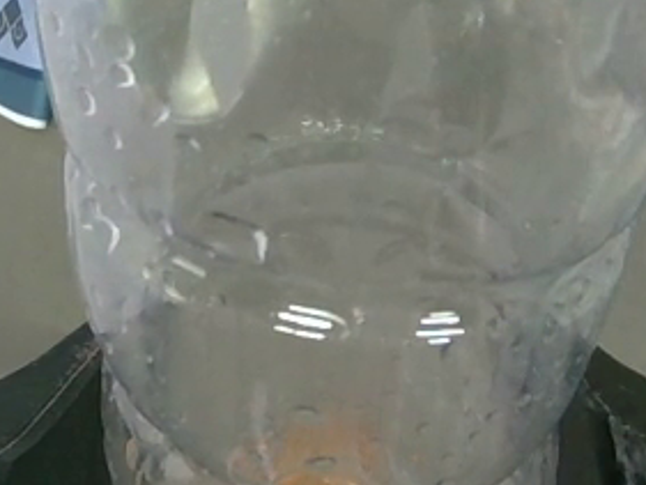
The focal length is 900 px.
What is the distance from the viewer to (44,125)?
51.1cm

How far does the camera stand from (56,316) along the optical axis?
0.535 m

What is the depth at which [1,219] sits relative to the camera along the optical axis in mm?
542

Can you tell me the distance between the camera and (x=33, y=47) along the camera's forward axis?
0.496 metres

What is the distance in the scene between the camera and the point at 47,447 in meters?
0.089

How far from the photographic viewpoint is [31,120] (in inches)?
20.12

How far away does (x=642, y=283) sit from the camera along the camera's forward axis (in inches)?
15.68
